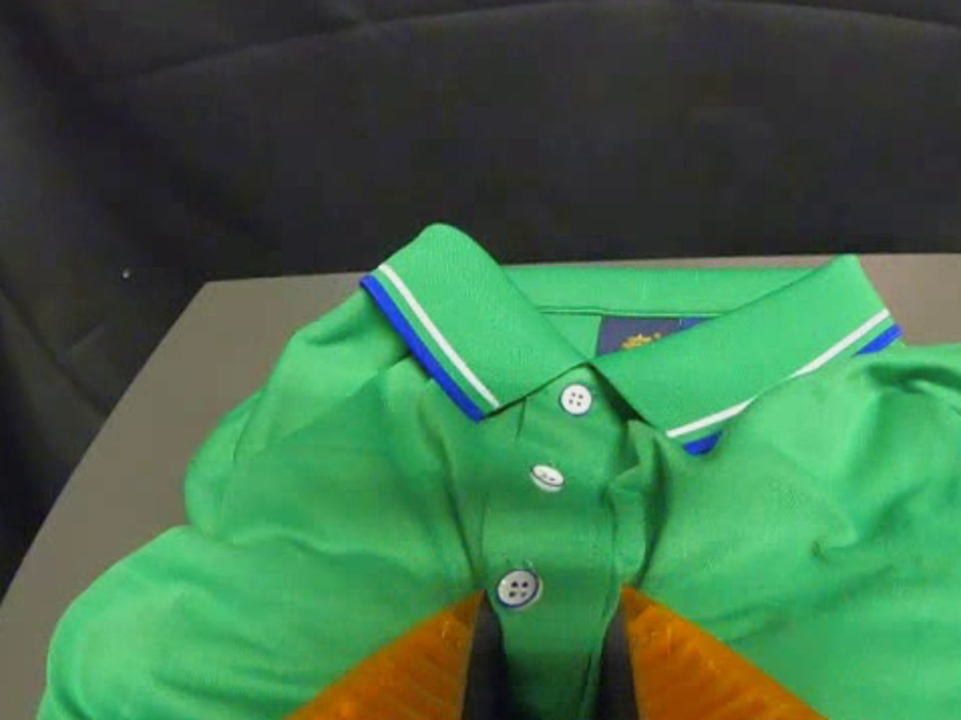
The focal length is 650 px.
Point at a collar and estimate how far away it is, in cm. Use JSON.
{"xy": [481, 318], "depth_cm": 20.0}
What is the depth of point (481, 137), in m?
0.66
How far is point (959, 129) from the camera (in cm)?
64.8
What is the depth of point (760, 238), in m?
0.76
